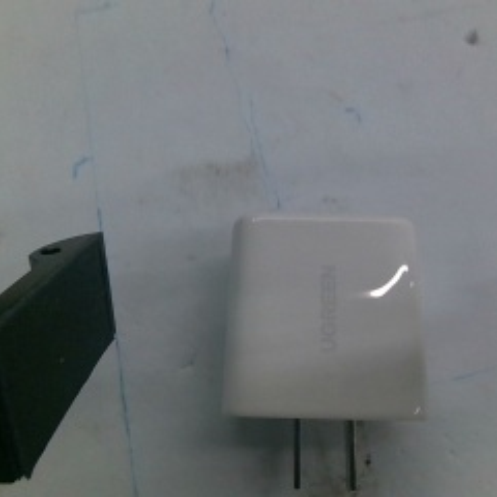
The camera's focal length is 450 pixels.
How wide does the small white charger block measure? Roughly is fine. around 4 cm
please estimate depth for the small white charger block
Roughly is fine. around 10 cm
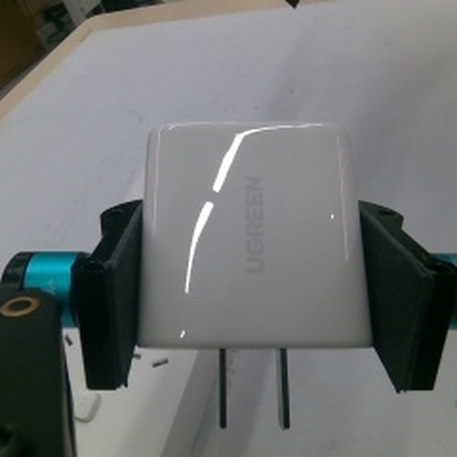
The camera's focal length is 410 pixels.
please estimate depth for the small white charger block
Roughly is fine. around 8 cm
